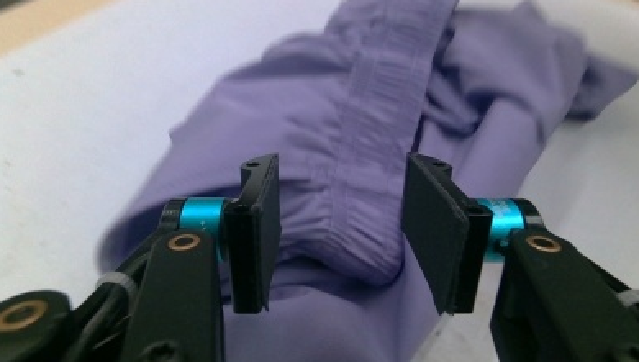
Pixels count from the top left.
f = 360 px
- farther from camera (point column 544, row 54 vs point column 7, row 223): point column 544, row 54
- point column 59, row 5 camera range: 0.29 m
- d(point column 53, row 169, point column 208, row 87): 0.10 m
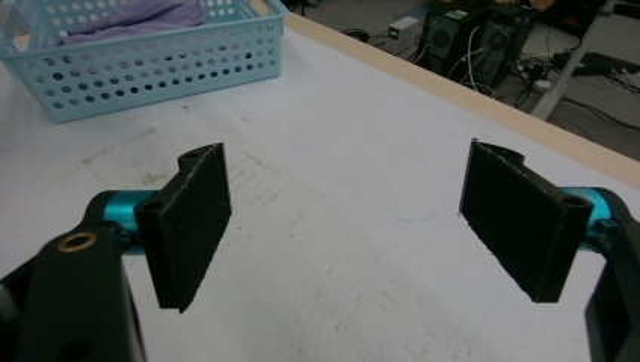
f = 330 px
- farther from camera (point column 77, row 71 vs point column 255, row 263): point column 77, row 71
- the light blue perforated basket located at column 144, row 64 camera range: 0.36 m
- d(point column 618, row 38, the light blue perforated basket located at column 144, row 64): 1.73 m
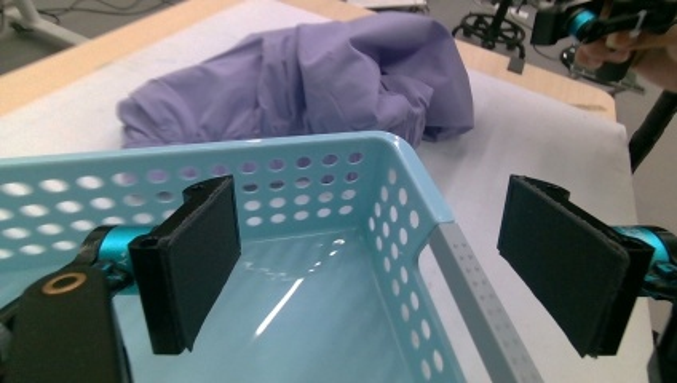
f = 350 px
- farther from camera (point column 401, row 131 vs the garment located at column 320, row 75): point column 401, row 131
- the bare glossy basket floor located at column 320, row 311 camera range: 0.21 m
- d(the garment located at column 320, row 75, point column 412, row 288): 0.15 m
